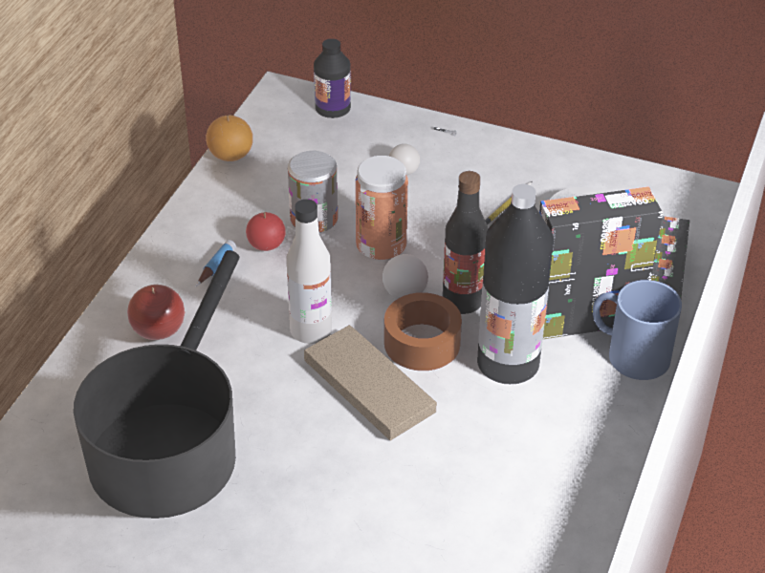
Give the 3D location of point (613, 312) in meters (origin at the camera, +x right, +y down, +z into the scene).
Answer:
(0.328, 0.037, 2.119)

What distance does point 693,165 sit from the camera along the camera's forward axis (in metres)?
3.473

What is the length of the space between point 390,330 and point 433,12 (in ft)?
6.629

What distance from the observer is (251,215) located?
7.614 ft

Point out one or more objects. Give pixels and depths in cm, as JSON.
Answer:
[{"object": "bottle", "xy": [309, 278], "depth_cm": 203.2}, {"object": "box", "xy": [370, 382], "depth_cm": 203.6}]

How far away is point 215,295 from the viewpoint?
6.575 feet

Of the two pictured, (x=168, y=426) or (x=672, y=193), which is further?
(x=672, y=193)

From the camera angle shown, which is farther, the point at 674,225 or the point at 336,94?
the point at 336,94

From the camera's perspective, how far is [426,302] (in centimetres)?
211.7

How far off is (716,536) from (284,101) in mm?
1100

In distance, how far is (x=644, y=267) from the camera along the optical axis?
81.46 inches

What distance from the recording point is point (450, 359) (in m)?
2.090

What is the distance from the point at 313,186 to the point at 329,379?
0.323 m

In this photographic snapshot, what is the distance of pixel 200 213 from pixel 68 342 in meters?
0.324

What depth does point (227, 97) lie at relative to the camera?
3.655 metres

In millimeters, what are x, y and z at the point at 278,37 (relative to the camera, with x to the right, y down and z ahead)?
(-267, -641, 3844)

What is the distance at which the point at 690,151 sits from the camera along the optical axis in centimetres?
351.2

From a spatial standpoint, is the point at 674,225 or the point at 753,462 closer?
the point at 674,225
